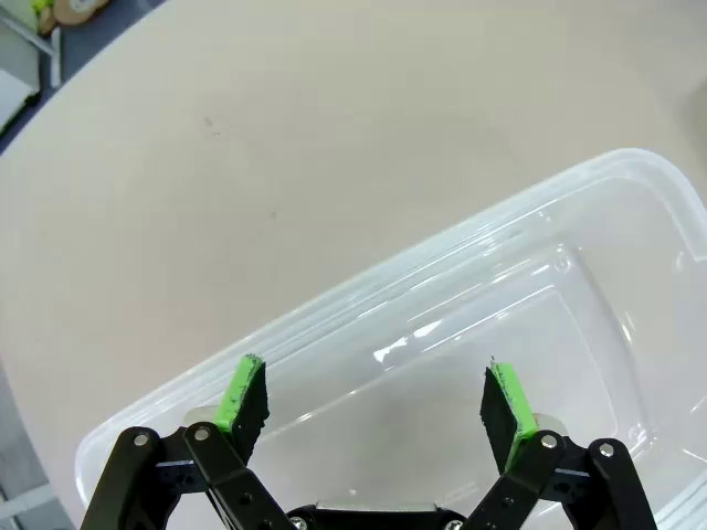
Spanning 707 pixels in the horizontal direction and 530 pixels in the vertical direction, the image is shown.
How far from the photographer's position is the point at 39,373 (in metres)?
0.28

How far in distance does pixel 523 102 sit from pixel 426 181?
0.09 meters

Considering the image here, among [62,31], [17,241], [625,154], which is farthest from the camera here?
[62,31]

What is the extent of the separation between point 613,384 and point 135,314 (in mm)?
336

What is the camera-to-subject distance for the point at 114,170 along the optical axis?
0.28 metres

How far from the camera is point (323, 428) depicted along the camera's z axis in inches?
9.39

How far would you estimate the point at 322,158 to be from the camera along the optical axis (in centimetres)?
25.4

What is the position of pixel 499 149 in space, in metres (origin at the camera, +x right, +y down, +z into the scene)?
(0.094, -0.078, 0.239)

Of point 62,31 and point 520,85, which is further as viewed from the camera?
point 62,31

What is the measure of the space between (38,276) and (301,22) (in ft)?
1.03

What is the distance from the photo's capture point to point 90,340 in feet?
0.88

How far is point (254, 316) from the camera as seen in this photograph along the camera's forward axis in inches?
9.89

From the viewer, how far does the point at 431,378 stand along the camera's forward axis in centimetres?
23.2

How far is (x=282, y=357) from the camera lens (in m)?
0.25

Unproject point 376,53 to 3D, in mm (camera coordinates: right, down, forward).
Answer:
(16, -155, 256)

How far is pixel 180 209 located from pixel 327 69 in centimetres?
14.5

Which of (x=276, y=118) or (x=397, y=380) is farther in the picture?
(x=276, y=118)

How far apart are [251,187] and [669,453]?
0.36 meters

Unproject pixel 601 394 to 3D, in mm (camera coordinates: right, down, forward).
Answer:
(159, 80, 215)

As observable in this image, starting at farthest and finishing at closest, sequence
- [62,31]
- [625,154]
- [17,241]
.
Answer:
[62,31] > [17,241] > [625,154]

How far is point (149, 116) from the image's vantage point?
10.96 inches

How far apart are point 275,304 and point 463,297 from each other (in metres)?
0.12
